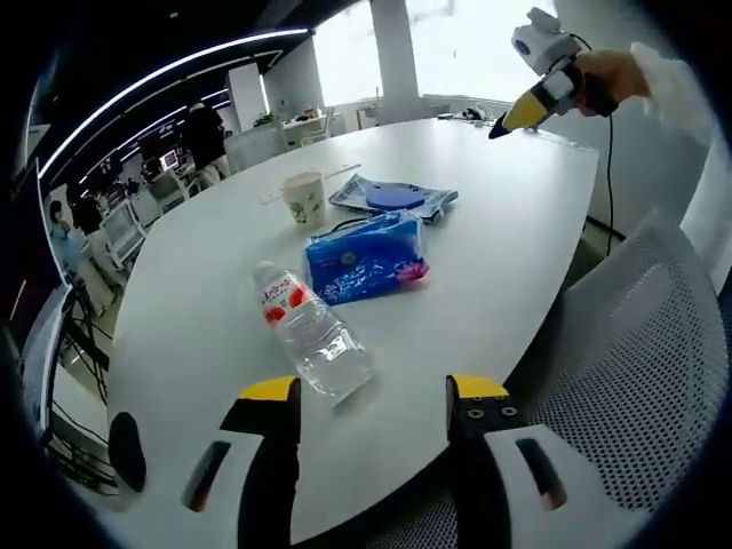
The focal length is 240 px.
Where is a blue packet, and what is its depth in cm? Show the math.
Pixel: (361, 260)
Endpoints: (308, 271), (421, 245)
Apparent span = √((421 - 308)² + (271 - 245)²) = 116 px
Real span ≈ 13.2 cm
Distance = focal length × real span / apparent span = 240 × 13.2 / 116 = 27.3 cm
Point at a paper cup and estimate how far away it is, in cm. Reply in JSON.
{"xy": [303, 199], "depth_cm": 35.4}
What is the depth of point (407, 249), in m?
0.268
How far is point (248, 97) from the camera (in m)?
4.060
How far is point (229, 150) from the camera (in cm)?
133.6
